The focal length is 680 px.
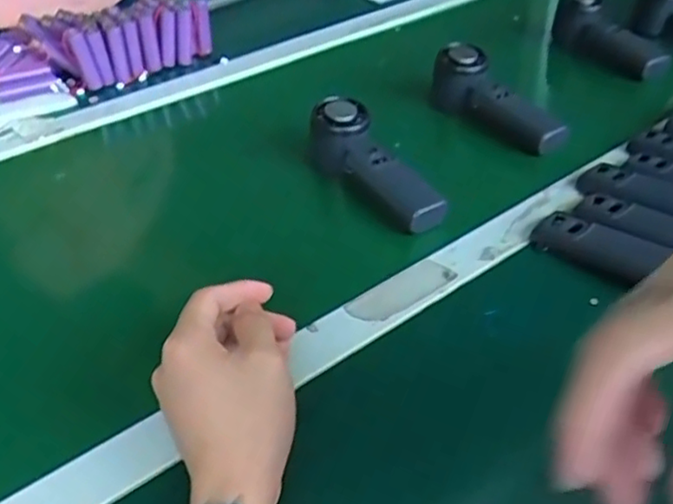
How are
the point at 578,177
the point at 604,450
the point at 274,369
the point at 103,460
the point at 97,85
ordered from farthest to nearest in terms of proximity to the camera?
the point at 97,85 > the point at 578,177 > the point at 103,460 > the point at 274,369 > the point at 604,450

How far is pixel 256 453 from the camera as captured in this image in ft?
1.100

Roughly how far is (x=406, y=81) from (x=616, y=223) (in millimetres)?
304

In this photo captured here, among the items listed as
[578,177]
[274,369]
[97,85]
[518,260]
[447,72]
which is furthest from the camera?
[97,85]

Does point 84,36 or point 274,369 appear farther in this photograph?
point 84,36

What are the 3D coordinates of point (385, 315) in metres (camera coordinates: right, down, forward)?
(0.035, 0.045, 0.485)

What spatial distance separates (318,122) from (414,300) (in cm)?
19.6

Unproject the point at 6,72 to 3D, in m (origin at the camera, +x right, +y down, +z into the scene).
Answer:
(-0.375, -0.205, 0.773)

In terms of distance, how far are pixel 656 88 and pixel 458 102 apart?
0.277 m

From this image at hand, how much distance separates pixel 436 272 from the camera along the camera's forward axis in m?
0.516

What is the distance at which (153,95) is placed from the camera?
0.821 meters

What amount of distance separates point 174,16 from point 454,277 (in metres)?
0.497

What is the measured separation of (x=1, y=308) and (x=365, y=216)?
426mm

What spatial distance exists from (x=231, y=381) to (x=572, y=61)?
646 mm

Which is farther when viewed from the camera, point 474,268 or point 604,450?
point 474,268

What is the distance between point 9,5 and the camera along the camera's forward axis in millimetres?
903

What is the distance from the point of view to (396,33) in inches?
34.21

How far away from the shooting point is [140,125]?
842mm

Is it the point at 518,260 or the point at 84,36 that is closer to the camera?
the point at 518,260

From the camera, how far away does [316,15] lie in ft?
2.905

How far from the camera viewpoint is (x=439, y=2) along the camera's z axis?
1.008 metres

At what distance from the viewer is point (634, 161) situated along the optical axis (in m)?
0.609

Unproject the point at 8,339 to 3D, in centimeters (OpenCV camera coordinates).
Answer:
(-36.6, 9.7, 75.7)
